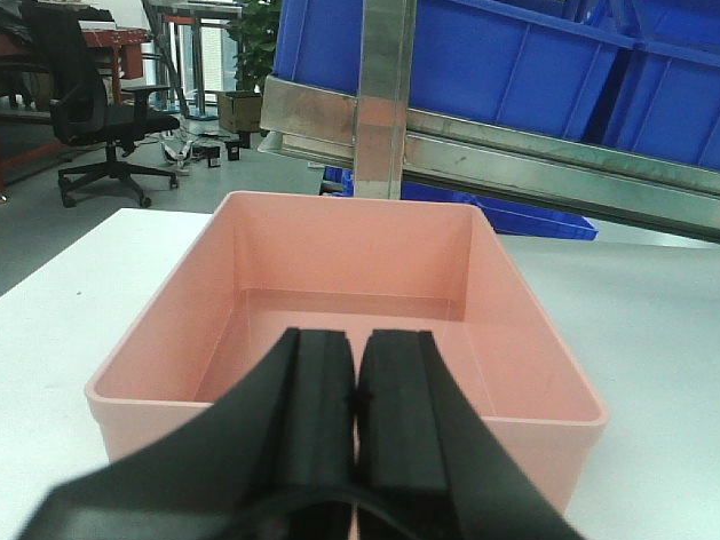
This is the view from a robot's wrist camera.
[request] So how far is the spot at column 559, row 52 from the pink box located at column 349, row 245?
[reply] 421 mm
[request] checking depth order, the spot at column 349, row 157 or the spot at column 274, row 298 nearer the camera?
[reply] the spot at column 274, row 298
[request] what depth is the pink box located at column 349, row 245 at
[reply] 527 mm
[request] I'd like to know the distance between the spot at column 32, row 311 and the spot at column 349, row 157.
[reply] 420 mm
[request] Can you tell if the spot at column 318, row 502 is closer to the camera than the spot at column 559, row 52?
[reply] yes
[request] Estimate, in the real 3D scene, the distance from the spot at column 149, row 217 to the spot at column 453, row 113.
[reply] 426 mm
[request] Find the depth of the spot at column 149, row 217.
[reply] 733 mm
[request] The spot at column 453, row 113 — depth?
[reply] 748 mm
